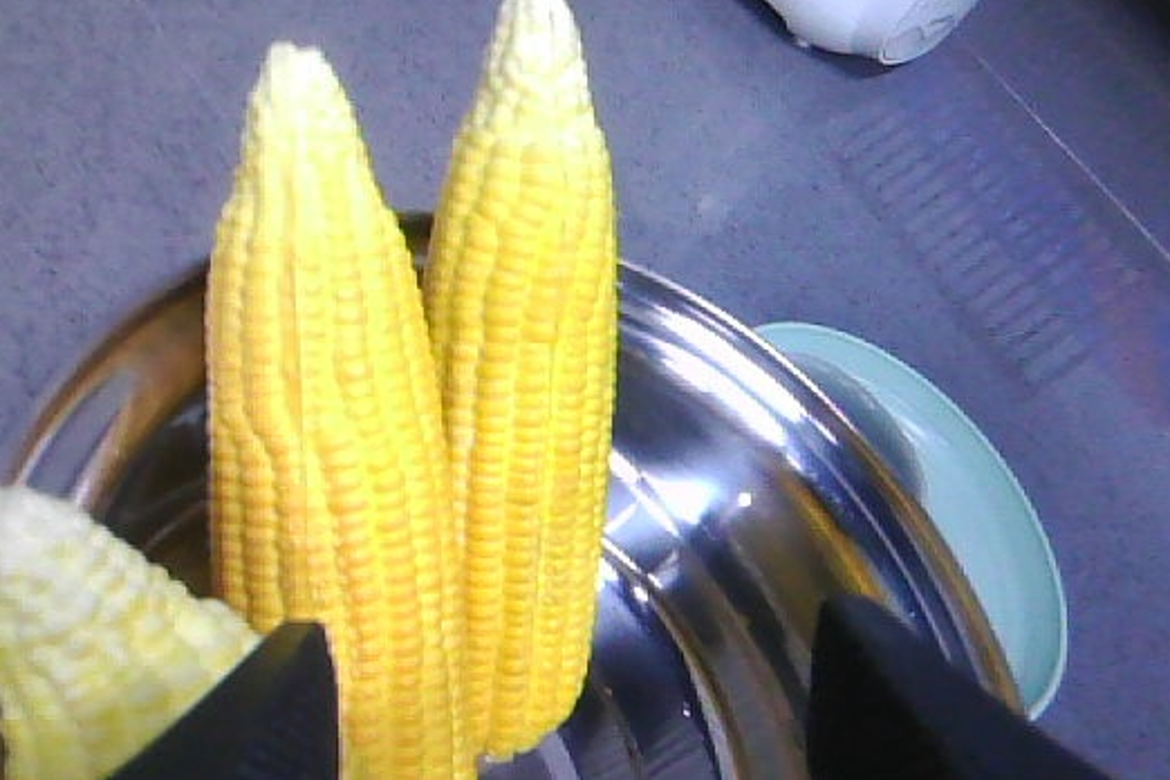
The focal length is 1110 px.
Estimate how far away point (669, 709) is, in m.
0.337
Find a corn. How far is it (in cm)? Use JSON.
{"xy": [521, 281], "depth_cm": 24.6}
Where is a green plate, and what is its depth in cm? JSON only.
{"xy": [969, 494], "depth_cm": 53.9}
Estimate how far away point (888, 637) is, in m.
0.108
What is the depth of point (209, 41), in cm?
48.3
